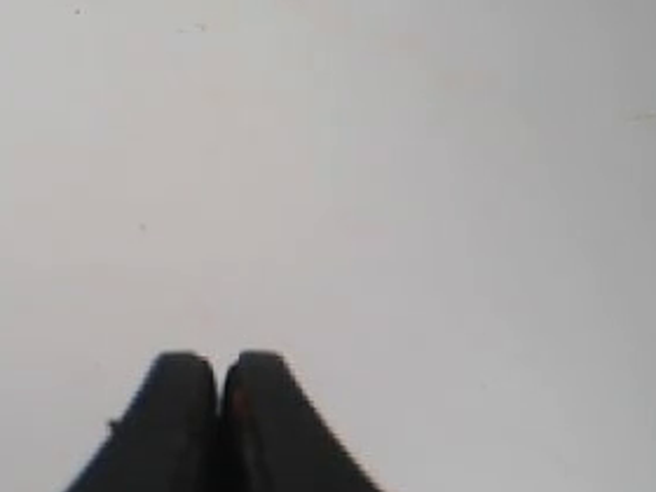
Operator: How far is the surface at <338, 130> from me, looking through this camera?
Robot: Close to 0.500 metres.
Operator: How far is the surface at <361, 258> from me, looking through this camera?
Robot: Close to 0.432 metres.
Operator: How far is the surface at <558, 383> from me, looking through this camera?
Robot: Close to 0.384 metres.
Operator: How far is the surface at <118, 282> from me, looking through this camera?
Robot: Close to 0.422 metres.
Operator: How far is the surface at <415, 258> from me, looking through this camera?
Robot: Close to 0.432 metres.
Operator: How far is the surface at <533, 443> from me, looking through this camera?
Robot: Close to 0.364 metres.
